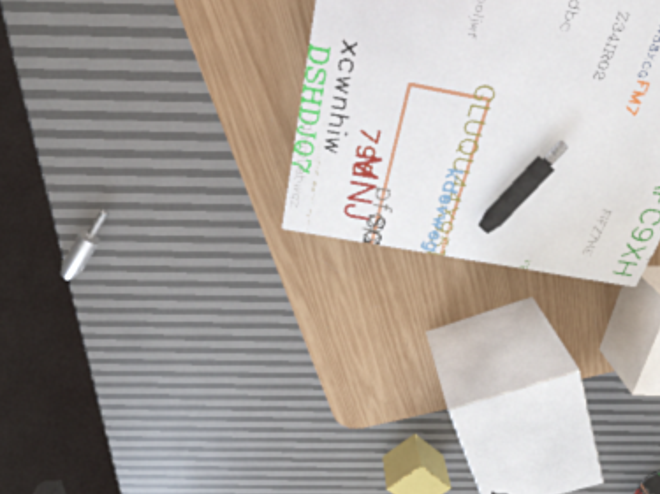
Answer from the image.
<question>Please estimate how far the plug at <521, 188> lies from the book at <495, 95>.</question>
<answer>about 1.7 in</answer>
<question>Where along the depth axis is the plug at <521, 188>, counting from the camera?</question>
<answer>about 10.4 in</answer>
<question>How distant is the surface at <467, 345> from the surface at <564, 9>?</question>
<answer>about 6.4 in</answer>
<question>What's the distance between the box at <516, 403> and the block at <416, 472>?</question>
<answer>about 4.1 in</answer>
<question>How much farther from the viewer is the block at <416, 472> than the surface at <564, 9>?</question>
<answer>about 3.7 in</answer>
